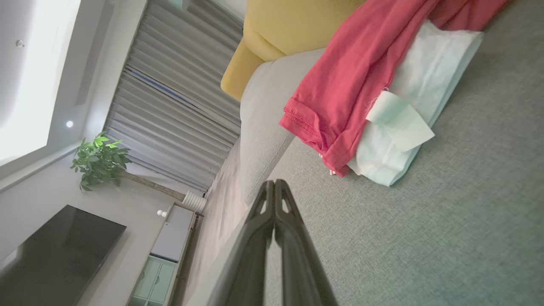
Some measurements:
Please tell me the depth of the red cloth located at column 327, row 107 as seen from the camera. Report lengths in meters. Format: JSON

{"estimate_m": 0.220}

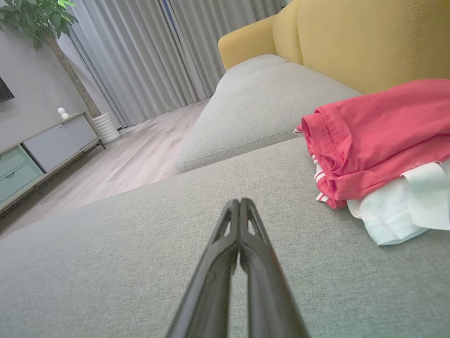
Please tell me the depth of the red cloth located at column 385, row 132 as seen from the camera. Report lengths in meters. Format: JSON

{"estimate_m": 0.212}

